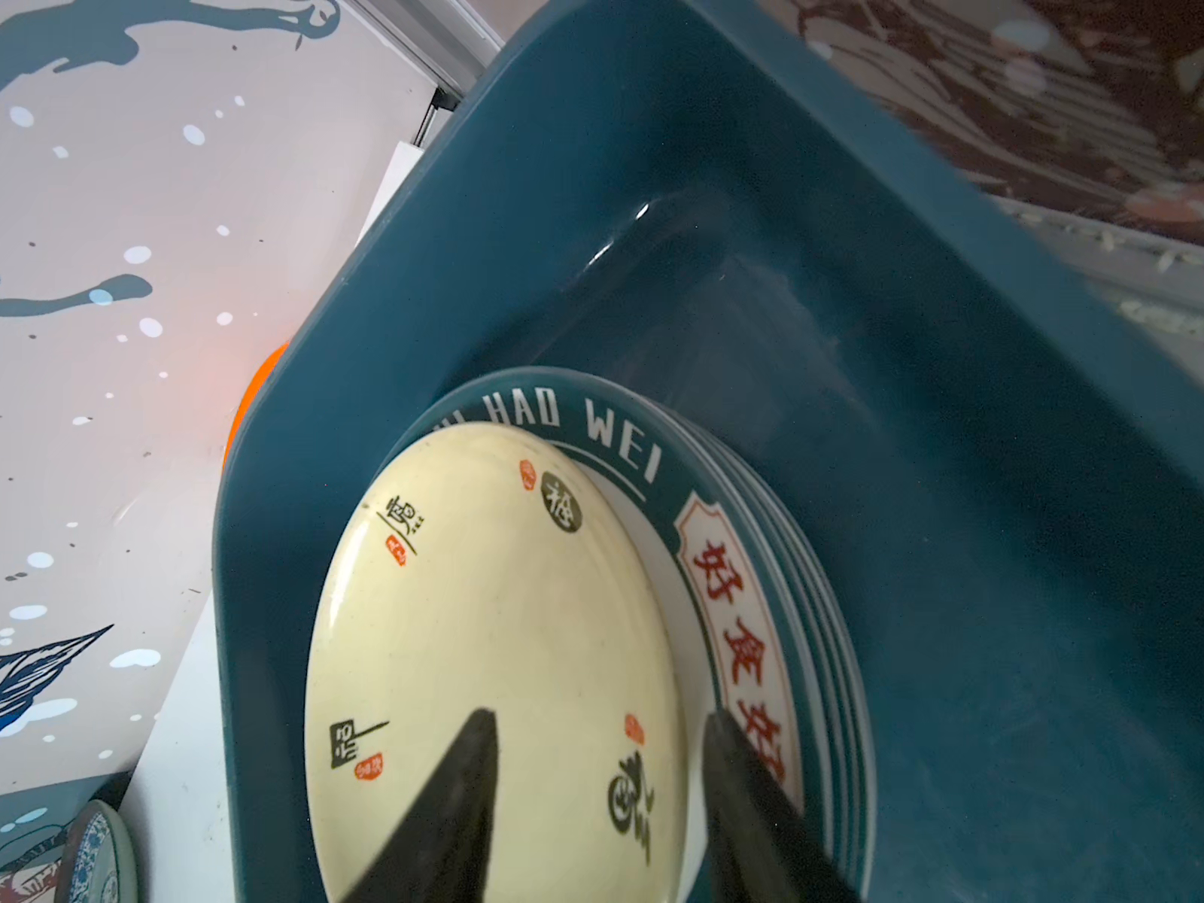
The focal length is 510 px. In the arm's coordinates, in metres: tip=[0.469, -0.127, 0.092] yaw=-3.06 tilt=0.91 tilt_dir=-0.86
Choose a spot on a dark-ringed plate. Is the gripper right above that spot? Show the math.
Dark-ringed plate: at (732, 625)
Going straight down, the gripper lands at: (653, 708)
Offset right in the image ≈ 0.017 m
Offset up in the image ≈ 0.018 m
Image right, in the arm's axes = (cos(yaw), sin(yaw)) = (cos(-3.06), sin(-3.06)) = (-0.997, -0.082)
Image up, in the arm's axes = (-sin(yaw), cos(yaw)) = (0.082, -0.997)
Move = offset right × image right + offset up × image up = 0.017 × (-0.997, -0.082) + 0.018 × (0.082, -0.997) = (-0.015, -0.019) m
Goal = tip + move = (0.469, -0.127) + (-0.015, -0.019) = (0.454, -0.146) m
Distance to move = √((-0.015)² + (-0.019)²) = 0.024 m
Lined up (within 0.02 m)? 0.024 ≥ 0.02, so no
